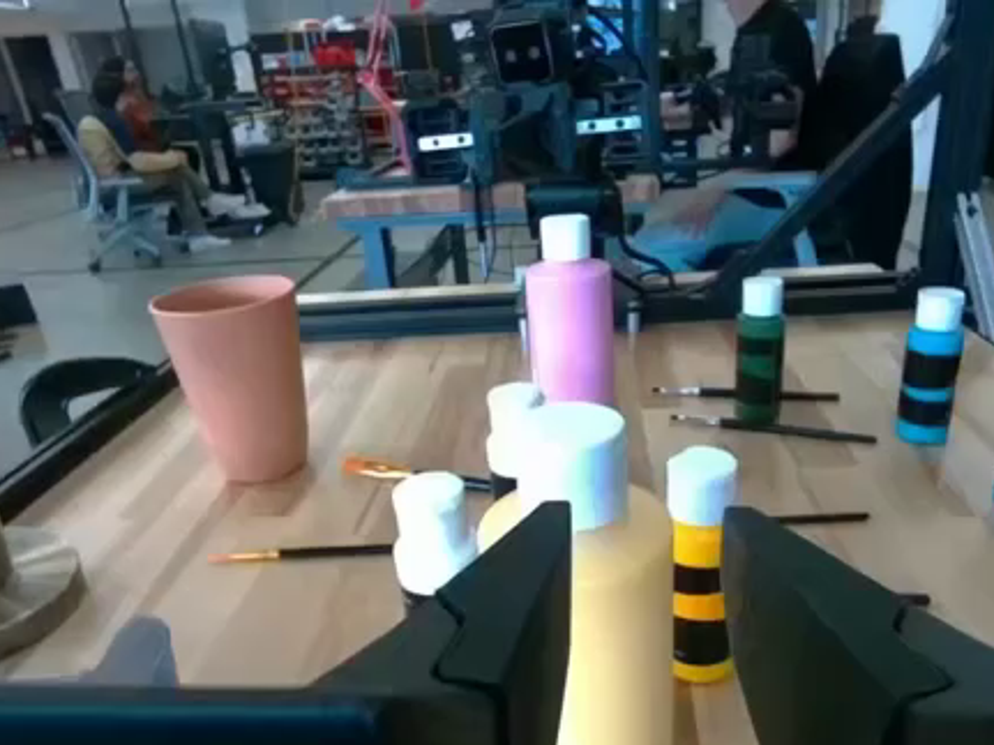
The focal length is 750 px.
How far to the left or right of where the gripper is pointing is the striped yellow-and-black small bottle at pixel (699,566), in centimeters? A rough figure will do.
Answer:
4cm to the right
vertical distance from gripper axis to the yellow bottle at pixel (614,670) (gripper frame), in centimeters? A rough figure will do.
Answer:
6cm down
How far ahead of the fingertips is the striped yellow-and-black small bottle at pixel (699,566), measured along the gripper's pointing direction, in centimeters? A rough figure will do.
Answer:
16cm
In the wrist camera's image, what's the vertical gap between the striped yellow-and-black small bottle at pixel (699,566) and the gripper's pointing direction, in centimeters? A rough figure will do.
Answer:
10cm down
Along the approach direction, how far is the yellow bottle at pixel (614,670) past the fingertips, in centimeters? A rough figure will do.
Answer:
5cm
